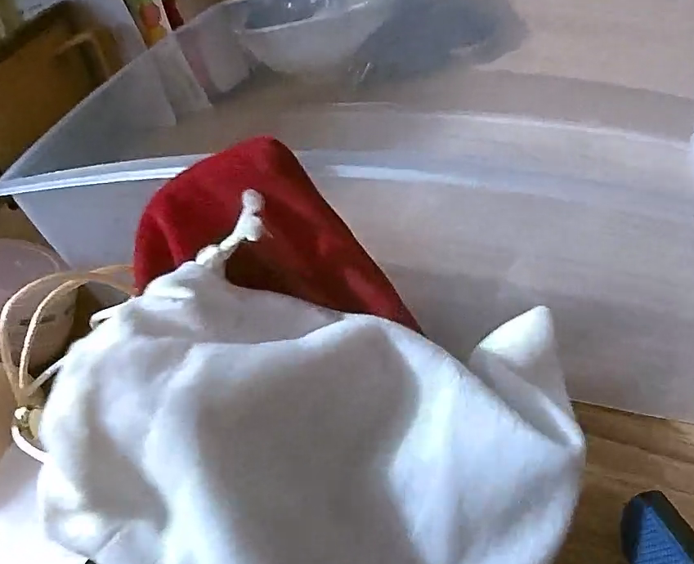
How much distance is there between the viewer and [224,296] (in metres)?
0.086

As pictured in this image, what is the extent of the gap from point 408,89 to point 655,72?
120mm

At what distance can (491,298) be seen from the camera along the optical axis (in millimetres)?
103

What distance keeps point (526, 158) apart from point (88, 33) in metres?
0.253

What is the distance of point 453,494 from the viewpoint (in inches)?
2.85

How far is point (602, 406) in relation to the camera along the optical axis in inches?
4.76

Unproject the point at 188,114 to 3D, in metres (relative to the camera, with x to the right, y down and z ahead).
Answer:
(-0.079, -0.084, 0.232)

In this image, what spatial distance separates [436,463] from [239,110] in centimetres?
23.8

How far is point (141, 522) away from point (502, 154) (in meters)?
0.195

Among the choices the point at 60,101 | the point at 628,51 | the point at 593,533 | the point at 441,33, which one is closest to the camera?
the point at 593,533

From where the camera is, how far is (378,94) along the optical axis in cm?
25.4

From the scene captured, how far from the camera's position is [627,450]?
0.111 m

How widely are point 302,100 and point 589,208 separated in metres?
0.233

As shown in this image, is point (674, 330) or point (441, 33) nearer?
point (674, 330)

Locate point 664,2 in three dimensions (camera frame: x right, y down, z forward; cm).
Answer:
(12.0, -12.0, 15.2)

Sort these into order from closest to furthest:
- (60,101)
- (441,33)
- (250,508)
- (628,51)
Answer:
(250,508) < (628,51) < (441,33) < (60,101)

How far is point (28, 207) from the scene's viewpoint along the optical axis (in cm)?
15.2

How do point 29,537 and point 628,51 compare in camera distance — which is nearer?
point 29,537

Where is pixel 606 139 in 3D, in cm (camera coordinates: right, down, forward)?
(11.3, -6.8, 20.1)

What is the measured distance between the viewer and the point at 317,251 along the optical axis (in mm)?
95

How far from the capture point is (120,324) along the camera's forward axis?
0.254 ft

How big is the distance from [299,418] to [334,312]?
0.081 feet

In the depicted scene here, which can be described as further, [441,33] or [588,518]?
[441,33]
